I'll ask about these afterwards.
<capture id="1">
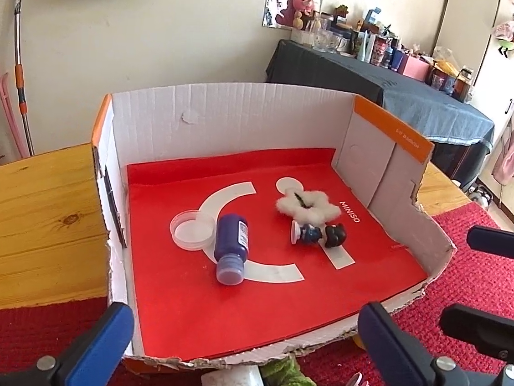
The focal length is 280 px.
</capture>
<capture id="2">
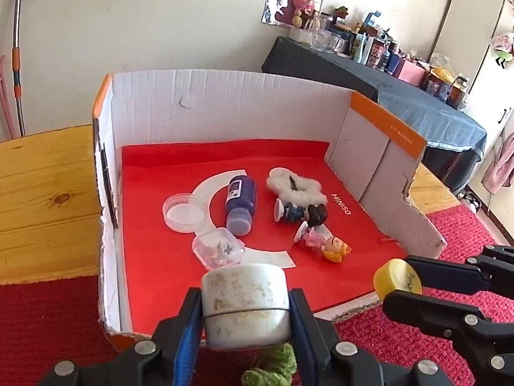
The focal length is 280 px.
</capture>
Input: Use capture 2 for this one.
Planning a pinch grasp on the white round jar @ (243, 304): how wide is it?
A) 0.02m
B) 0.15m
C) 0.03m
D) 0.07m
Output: C
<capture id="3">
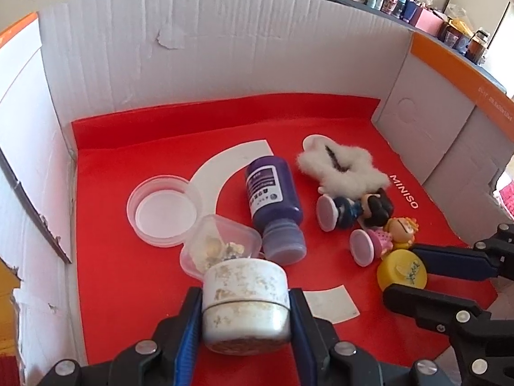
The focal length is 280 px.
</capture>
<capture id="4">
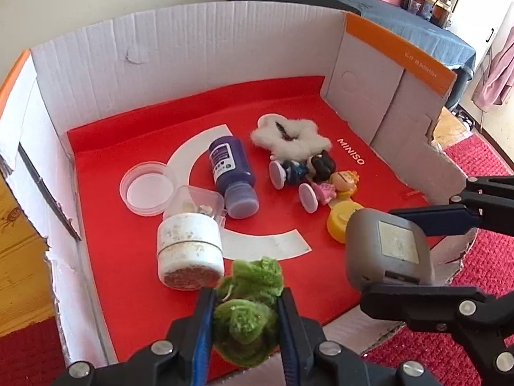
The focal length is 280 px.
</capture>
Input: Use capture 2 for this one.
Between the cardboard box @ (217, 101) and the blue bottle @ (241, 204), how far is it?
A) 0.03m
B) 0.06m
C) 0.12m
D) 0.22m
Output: C
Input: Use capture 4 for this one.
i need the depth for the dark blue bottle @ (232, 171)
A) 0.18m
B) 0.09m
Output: A
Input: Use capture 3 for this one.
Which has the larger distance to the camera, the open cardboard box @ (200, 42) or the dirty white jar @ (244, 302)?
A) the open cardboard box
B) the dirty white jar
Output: A
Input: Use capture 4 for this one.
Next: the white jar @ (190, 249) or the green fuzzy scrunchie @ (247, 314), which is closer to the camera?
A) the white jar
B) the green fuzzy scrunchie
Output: B
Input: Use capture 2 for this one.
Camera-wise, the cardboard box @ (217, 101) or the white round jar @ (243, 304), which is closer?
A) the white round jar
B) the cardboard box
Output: A
